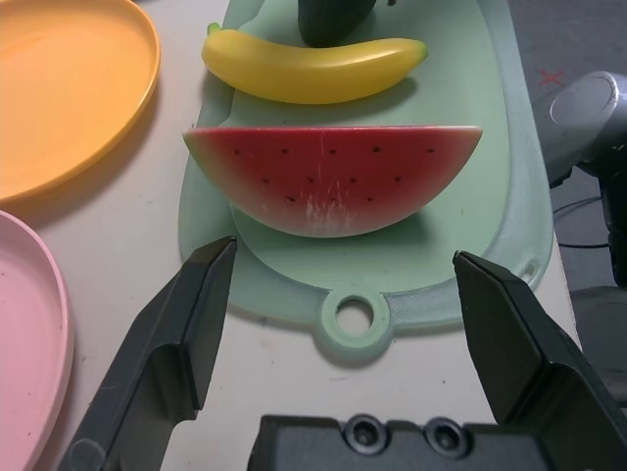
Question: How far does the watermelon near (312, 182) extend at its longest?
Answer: 105 mm

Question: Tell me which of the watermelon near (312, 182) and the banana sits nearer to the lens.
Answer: the watermelon

